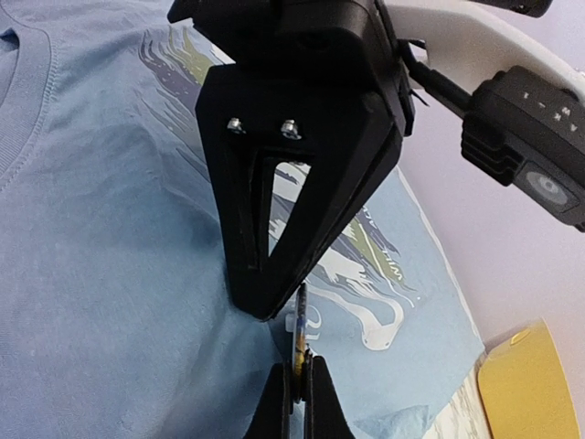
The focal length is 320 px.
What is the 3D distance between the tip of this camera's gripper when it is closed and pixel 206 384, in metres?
0.037

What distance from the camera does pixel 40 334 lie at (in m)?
0.074

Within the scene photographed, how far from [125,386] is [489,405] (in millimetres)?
435

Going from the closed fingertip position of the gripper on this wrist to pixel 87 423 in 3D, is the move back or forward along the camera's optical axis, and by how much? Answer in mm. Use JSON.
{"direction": "back", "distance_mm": 24}

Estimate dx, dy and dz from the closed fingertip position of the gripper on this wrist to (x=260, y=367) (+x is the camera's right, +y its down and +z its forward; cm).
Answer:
(-1.2, 1.6, 3.7)

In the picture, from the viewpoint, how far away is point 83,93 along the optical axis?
5.18 inches

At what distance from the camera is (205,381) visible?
108mm

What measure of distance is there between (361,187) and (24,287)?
0.118 metres

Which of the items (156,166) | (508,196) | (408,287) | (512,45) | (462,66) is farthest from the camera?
(508,196)

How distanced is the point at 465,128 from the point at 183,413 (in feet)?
0.439

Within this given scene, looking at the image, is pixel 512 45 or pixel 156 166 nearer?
pixel 512 45

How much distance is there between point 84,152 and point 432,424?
312 millimetres

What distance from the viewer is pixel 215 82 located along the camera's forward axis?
110 millimetres

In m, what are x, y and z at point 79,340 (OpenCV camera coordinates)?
(-0.068, 0.041, 0.084)

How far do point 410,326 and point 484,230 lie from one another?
0.385 meters

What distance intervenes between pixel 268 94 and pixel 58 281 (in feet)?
0.316

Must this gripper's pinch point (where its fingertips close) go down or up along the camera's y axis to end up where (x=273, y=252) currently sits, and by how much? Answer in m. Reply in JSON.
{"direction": "up", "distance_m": 0.040}

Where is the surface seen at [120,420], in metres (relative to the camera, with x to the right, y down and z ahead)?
(-0.053, 0.066, 0.077)

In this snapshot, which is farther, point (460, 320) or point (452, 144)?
point (452, 144)

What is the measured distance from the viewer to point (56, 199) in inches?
3.95

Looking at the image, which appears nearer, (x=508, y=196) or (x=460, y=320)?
(x=460, y=320)

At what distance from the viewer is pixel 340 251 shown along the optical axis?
0.241m

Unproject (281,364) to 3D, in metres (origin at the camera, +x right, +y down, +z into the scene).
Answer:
(-0.001, 0.044, 0.088)

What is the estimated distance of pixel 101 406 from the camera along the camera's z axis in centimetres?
7.6

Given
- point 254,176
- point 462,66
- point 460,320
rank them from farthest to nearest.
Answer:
point 460,320, point 254,176, point 462,66

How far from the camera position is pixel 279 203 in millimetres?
215

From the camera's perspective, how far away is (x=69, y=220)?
0.333 ft
